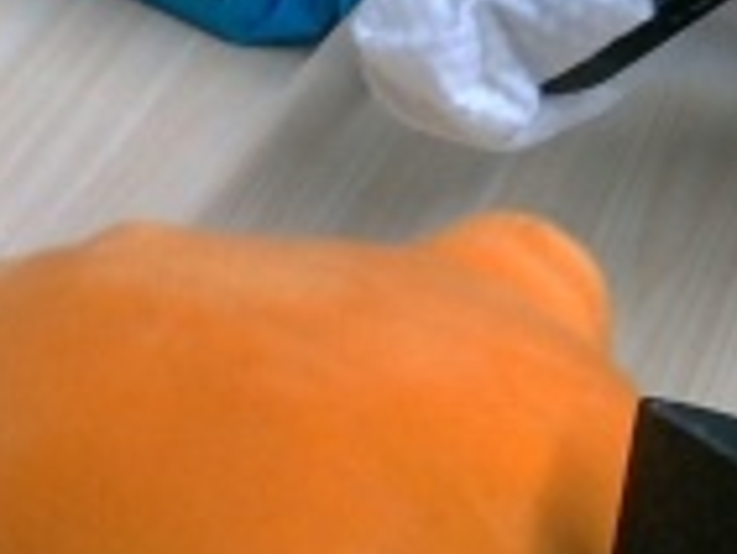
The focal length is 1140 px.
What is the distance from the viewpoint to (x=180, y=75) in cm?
28.0

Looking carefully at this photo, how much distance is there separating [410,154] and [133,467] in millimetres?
196

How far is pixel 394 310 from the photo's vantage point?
5.19 inches

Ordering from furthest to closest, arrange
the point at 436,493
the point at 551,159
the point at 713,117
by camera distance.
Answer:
the point at 713,117 → the point at 551,159 → the point at 436,493

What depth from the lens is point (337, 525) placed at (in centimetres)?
9.7

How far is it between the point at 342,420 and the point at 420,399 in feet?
0.035

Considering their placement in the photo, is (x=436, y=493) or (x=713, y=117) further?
(x=713, y=117)

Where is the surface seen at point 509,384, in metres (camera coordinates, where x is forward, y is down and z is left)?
(0.125, 0.012, -0.014)

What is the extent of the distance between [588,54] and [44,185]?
0.116 m

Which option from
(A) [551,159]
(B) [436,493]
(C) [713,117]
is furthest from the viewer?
(C) [713,117]

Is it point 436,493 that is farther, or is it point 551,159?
point 551,159

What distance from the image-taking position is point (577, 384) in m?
0.135

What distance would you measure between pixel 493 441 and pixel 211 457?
0.030m

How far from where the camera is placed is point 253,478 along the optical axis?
0.098 m

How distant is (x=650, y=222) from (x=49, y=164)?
0.145 metres

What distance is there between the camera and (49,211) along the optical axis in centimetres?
23.8

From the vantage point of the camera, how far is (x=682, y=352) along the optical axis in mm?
268

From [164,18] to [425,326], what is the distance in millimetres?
188

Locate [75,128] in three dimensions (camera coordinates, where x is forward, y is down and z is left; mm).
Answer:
(257, -34, 67)

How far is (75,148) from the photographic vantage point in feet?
0.829

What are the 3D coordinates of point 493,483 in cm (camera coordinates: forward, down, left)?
(11.0, 1.9, -1.1)

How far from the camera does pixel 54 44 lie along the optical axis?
0.274 metres
